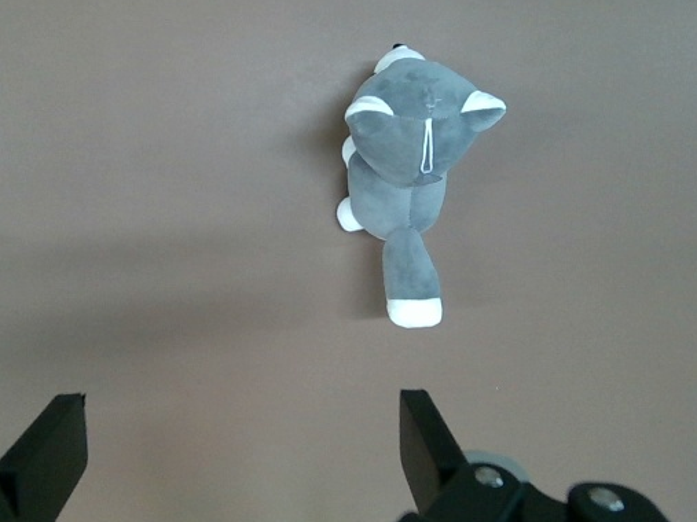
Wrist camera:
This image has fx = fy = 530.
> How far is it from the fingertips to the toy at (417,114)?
343mm
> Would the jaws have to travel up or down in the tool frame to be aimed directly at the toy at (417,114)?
up
